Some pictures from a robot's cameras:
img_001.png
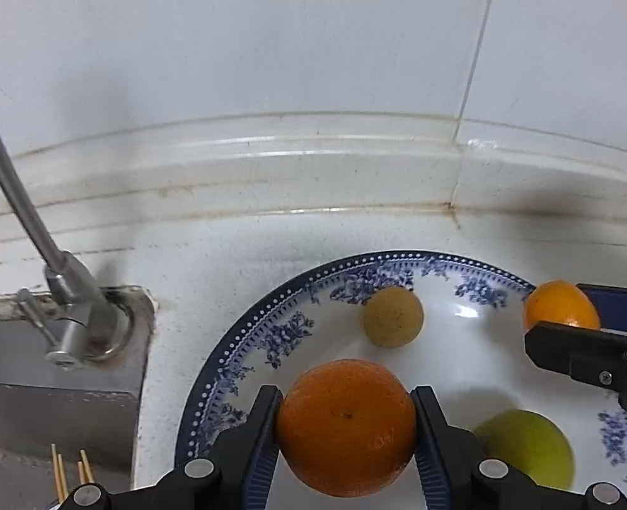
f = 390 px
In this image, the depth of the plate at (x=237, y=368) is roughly 159 millimetres.
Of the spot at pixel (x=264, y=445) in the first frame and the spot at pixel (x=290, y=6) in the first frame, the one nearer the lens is the spot at pixel (x=264, y=445) in the first frame.
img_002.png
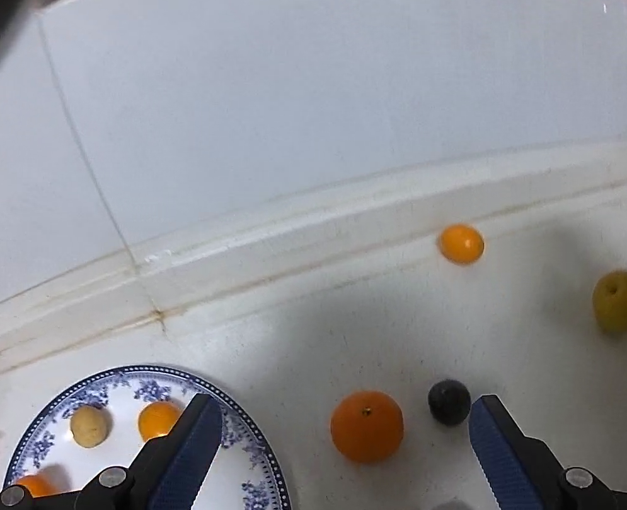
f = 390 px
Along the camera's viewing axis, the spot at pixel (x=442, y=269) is 303 millimetres out.
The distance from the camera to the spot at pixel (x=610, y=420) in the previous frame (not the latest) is 136 millimetres.
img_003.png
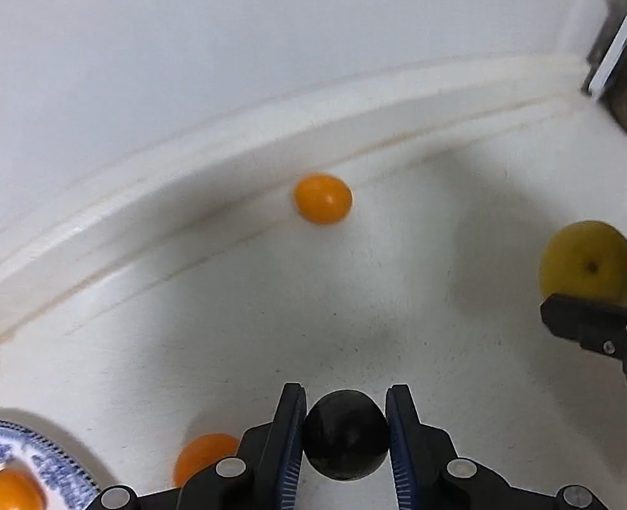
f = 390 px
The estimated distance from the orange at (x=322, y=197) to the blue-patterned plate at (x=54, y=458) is 216 millimetres.
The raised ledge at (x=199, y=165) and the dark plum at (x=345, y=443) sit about 181 millimetres from each other.
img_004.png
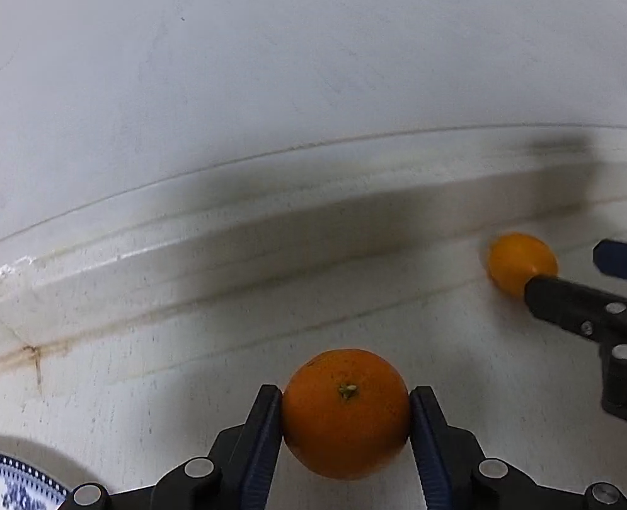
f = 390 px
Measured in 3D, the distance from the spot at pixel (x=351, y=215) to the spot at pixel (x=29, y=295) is 147 millimetres.
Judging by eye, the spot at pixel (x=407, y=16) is 113 millimetres from the camera.
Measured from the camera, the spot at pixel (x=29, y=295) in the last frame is 134 millimetres away.
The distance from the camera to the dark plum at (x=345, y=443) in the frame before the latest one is 97 millimetres.
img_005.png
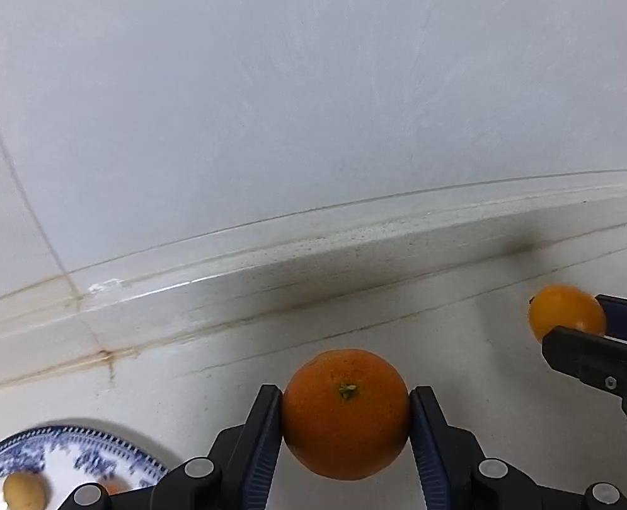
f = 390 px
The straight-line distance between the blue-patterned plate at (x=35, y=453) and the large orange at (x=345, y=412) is 198 millimetres.
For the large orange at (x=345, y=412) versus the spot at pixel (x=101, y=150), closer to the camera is the large orange at (x=345, y=412).
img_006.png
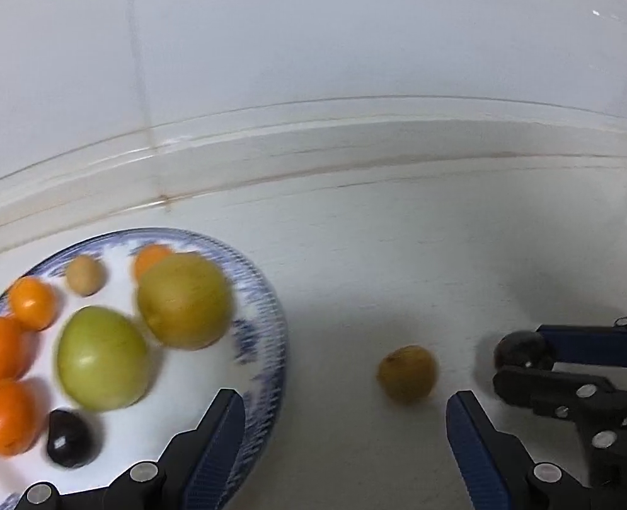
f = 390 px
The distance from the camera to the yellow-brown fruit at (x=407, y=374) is 158 millimetres.
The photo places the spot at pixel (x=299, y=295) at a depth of 223 millimetres.
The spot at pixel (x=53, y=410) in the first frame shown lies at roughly 195 millimetres from the camera.
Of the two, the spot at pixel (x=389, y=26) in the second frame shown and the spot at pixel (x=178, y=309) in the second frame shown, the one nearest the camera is the spot at pixel (x=389, y=26) in the second frame shown.
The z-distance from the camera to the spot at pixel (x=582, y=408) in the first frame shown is 145 millimetres.
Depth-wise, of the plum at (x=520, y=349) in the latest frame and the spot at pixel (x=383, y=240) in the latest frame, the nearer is the plum at (x=520, y=349) in the latest frame.
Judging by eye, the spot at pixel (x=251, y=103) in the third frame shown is 223 millimetres from the camera.
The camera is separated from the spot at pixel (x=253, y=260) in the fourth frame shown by 169 millimetres.
